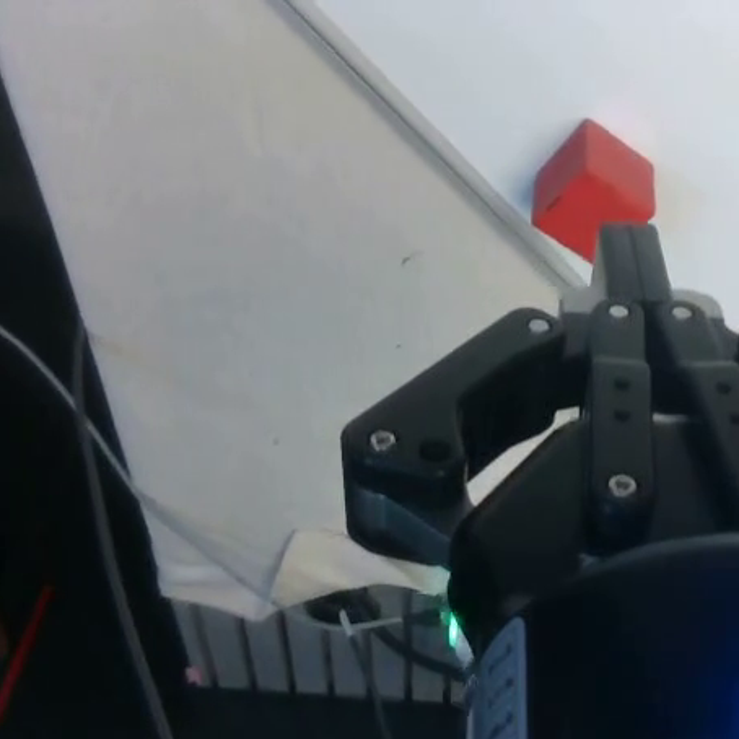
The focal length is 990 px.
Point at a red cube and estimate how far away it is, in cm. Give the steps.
Pixel: (596, 183)
Edge pixels: (560, 242), (629, 147)
Apparent span = √((629 - 560)² + (242 - 147)²) = 117 px
True span ≈ 6.7 cm
Depth = focal length · true span / apparent span = 990 · 6.7 / 117 = 56.7 cm
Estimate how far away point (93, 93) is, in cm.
56.9
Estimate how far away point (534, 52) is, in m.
0.530
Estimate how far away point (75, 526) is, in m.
1.075
